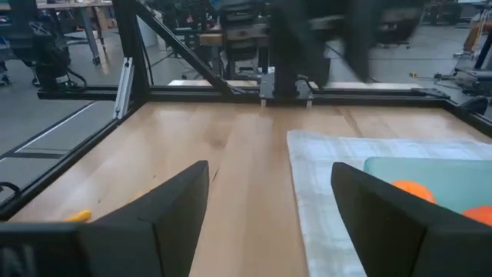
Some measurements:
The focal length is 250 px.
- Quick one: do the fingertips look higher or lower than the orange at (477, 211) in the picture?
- The fingertips are higher in the picture.
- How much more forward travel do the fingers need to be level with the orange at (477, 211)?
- I'd say 109 millimeters.
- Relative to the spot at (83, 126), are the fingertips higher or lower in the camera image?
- In the camera image, the fingertips appear lower than the spot at (83, 126).
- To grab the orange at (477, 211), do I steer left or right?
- It's right for the orange at (477, 211).
